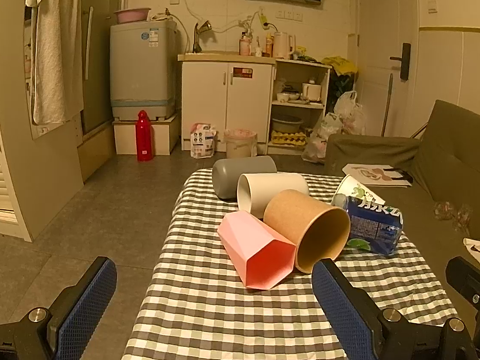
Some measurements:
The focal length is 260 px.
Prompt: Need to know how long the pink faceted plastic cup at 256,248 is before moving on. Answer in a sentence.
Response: That's around 98 mm.

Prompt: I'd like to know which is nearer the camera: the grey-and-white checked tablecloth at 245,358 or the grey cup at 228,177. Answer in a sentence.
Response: The grey-and-white checked tablecloth is closer to the camera.

